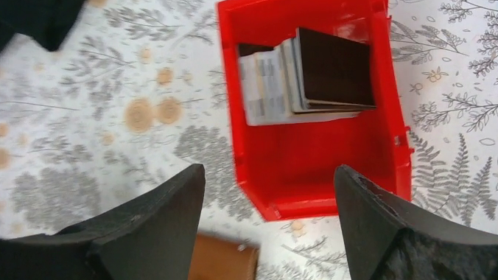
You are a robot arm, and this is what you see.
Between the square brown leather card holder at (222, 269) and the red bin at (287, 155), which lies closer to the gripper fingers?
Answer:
the red bin
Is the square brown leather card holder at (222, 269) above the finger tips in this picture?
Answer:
no
